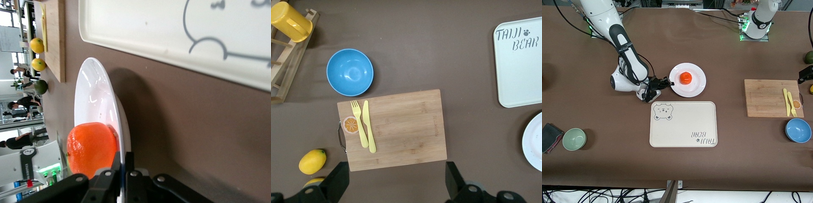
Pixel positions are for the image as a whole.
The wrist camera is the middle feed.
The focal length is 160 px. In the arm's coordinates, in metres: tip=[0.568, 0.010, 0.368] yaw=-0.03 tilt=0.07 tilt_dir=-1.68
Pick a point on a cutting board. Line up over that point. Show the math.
Cutting board: pixel (402, 127)
Going straight down, the gripper lands at: (405, 105)
Error right in the image ≈ -0.011 m
Error up in the image ≈ -0.072 m
Image right, in the arm's axes = (cos(yaw), sin(yaw)) = (cos(-0.03), sin(-0.03)) = (1.000, -0.030)
Image up, in the arm's axes = (-sin(yaw), cos(yaw)) = (0.030, 1.000)
Move = error right × image right + error up × image up = -0.011 × (1.000, -0.030) + (-0.072) × (0.030, 1.000) = (-0.013, -0.072) m
Target = tip + move = (0.568, 0.010) + (-0.013, -0.072) = (0.555, -0.062) m
Distance to move = √((-0.013)² + (-0.072)²) = 0.073 m
Lined up to begin with (within 0.02 m)? 0.073 ≥ 0.02, so no
